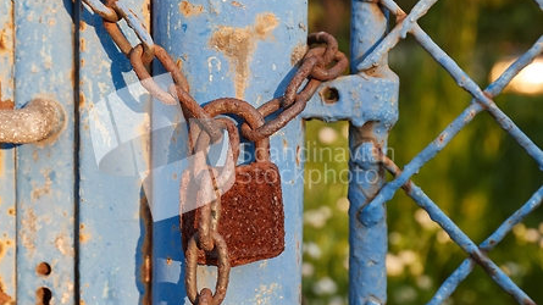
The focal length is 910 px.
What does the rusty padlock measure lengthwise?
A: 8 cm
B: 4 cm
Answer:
A: 8 cm
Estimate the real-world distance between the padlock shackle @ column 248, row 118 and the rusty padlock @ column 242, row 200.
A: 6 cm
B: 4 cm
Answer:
B: 4 cm
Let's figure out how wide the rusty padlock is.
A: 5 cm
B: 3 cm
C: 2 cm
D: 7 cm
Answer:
A: 5 cm
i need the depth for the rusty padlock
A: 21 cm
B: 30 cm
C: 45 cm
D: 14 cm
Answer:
C: 45 cm
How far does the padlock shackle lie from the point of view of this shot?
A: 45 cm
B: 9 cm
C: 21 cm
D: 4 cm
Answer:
A: 45 cm
